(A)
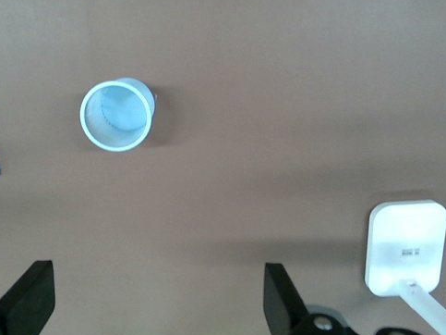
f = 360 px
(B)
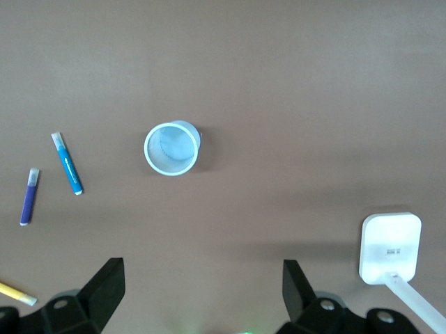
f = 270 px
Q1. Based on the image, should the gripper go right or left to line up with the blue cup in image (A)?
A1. Left.

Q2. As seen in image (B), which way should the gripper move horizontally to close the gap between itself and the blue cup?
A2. Left.

